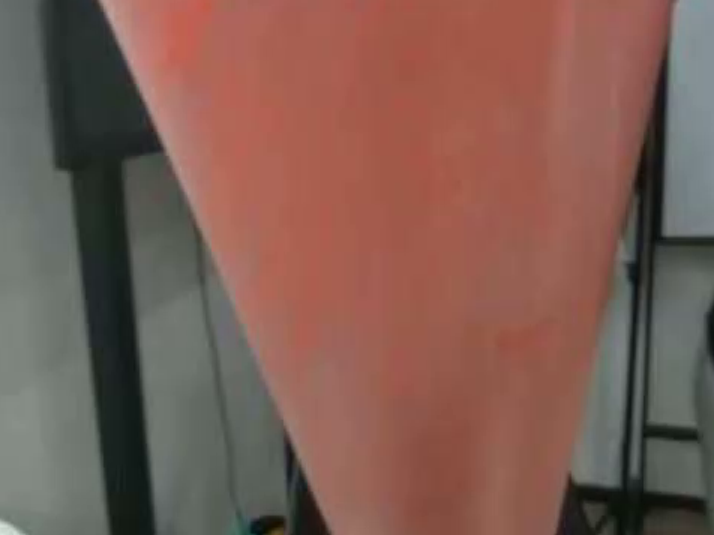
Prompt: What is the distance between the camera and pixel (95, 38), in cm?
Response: 57.9

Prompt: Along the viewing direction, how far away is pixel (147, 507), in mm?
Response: 838

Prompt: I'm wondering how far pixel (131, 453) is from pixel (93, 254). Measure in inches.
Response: 6.9

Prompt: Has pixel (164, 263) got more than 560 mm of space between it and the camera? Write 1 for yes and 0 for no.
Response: 1

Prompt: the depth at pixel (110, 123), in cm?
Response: 59.7

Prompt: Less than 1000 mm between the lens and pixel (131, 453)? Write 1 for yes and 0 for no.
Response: 1

